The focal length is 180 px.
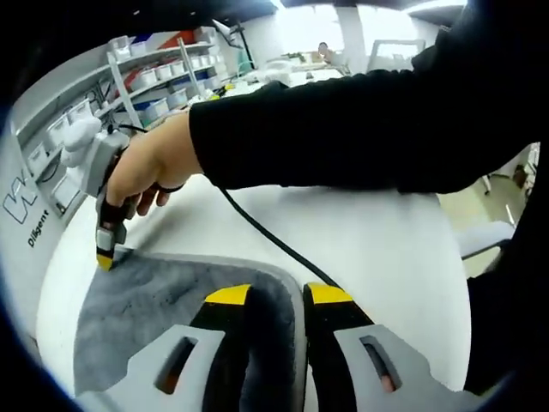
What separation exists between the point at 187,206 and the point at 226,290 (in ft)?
0.554

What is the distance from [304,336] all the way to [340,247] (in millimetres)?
78

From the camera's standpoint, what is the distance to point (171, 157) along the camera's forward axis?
12.6 cm

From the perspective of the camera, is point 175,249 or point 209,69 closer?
point 175,249

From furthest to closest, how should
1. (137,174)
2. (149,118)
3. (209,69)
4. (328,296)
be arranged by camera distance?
1. (209,69)
2. (149,118)
3. (137,174)
4. (328,296)

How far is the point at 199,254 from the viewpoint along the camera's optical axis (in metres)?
0.168

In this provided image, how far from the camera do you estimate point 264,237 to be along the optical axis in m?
0.168

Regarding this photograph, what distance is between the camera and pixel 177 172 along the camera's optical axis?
0.451ft

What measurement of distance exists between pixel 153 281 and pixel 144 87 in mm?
2825

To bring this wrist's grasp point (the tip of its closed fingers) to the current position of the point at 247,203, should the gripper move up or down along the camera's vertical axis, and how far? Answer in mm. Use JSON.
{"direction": "up", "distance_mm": 52}

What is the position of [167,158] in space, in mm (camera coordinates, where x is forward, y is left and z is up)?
(126, 90, 38)

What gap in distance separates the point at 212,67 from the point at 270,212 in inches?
168.27

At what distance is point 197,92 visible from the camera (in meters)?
2.526

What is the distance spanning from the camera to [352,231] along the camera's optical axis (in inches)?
5.94

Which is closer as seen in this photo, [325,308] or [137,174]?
[325,308]

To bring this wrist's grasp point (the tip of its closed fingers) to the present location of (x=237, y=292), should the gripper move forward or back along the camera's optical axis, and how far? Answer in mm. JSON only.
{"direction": "back", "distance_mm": 27}

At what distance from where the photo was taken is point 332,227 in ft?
0.523

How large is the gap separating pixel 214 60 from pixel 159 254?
4394 millimetres

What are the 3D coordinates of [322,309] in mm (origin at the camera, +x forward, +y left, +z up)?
(79, -22, -52)

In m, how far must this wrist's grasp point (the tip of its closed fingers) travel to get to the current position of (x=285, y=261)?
0.024

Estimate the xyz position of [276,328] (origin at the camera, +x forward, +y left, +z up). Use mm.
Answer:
(102, 1, -82)

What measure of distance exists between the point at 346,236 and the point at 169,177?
0.165 metres

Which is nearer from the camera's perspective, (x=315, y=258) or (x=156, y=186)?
(x=315, y=258)

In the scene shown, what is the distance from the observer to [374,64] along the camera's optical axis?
692 mm

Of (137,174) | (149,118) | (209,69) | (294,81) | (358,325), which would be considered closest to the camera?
(358,325)

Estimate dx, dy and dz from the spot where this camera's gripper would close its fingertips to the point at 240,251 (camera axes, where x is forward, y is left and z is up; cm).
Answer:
(3.8, 3.2, 0.8)

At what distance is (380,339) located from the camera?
0.048 m
